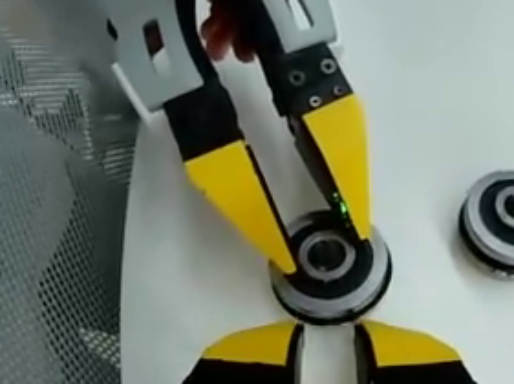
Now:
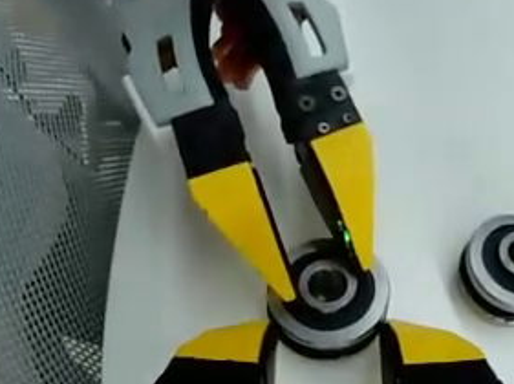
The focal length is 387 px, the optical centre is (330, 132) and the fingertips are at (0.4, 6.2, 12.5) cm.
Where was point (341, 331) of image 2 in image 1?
[341, 299]
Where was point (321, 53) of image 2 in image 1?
[308, 26]
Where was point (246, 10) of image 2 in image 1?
out of view
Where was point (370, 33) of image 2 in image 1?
[360, 6]
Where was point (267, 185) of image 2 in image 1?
[262, 161]
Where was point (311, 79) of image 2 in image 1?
[300, 53]
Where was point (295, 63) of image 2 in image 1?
[283, 37]
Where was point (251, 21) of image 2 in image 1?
out of view
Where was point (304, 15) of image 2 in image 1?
out of view
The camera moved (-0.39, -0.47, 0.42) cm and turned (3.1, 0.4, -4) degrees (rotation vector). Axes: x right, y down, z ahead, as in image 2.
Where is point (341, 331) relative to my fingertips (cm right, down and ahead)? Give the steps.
Match in image 1: (341, 299)
Lens distortion: too large to triangulate
Depth ≈ 11.2 cm
Right of the camera ≈ 0.4 cm
Down from the camera ≈ 6.3 cm
Offset = (right, down, depth) - fingertips = (0.4, 6.3, 11.2) - (0.4, 6.2, 12.5) = (0.0, 0.1, -1.3) cm
If I closed now, would that point be between the fingertips? yes
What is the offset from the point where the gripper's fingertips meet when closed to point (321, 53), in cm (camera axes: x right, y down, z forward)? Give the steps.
Match in image 1: (308, 26)
Lens distortion: small
Corrected for the turn = (308, 26) rotated by (-3.1, -0.4, 4) degrees = (312, 47)
Disparity in x = 312 - 321 = -9 px, too small to triangulate
Depth ≈ 13.5 cm
Right of the camera = (x - centre x) · depth / focal length = (321 - 330) · 13.5 / 387 = -0.3 cm
Down from the camera = (y - centre y) · depth / focal length = (53 - 132) · 13.5 / 387 = -2.8 cm
Offset = (right, down, depth) - fingertips = (-0.3, -2.8, 13.5) - (0.4, 6.2, 12.5) = (-0.7, -9.0, 1.0) cm
If I closed now, would that point be between the fingertips? no
